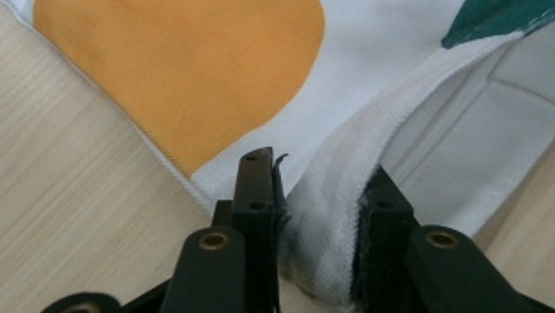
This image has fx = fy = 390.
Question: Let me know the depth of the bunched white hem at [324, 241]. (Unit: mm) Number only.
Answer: 86

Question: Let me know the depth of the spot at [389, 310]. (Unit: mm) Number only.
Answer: 78

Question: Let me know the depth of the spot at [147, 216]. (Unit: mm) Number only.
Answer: 154

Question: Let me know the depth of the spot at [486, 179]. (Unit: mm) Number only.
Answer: 111

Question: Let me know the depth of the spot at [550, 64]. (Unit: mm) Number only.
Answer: 124

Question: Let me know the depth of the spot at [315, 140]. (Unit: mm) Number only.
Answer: 140

